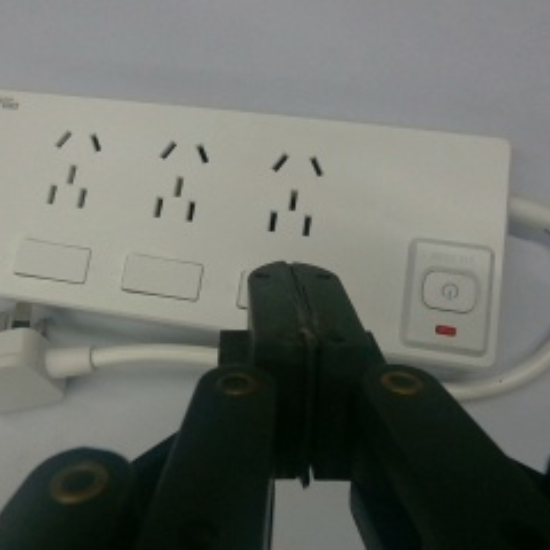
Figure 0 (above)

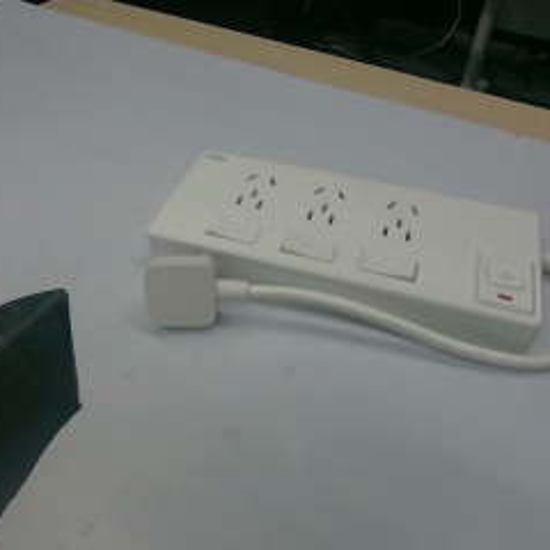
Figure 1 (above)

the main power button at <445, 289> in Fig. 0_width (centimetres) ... 2
